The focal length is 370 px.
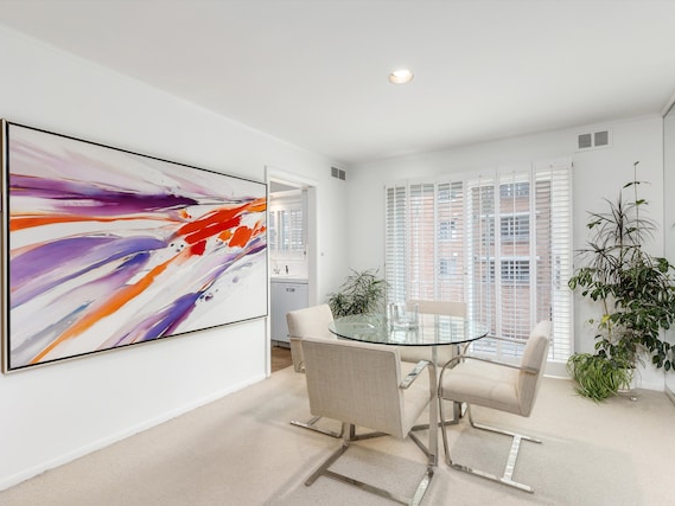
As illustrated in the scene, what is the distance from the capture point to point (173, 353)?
118 inches

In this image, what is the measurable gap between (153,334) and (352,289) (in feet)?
8.81

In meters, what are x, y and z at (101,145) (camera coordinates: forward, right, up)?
(2.50, -1.58, 0.72)

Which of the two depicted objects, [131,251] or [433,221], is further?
[433,221]

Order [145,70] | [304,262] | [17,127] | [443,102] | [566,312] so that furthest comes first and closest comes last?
[304,262]
[566,312]
[443,102]
[145,70]
[17,127]

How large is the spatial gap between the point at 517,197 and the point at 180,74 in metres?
3.38

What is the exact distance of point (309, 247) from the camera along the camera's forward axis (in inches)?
185

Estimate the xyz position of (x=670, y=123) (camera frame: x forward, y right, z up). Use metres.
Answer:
(3.17, 2.97, 1.15)

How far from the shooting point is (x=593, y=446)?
8.00 ft

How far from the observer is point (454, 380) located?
2366mm

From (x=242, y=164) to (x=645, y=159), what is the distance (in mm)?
3877

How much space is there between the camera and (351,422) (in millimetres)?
2014

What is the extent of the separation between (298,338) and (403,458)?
1.11 meters

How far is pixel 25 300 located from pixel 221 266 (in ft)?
4.61

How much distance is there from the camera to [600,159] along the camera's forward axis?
3586 millimetres

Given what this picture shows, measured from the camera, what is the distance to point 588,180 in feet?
11.9

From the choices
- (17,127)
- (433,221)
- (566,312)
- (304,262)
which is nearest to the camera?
(17,127)

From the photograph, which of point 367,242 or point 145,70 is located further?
point 367,242

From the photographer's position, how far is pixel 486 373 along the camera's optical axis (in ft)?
8.11

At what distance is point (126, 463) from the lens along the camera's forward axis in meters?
2.35

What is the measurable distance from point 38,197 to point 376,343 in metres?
2.21

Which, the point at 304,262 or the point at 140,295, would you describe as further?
the point at 304,262

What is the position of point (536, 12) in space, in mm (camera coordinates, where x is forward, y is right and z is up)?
(1912, 1061, 1280)
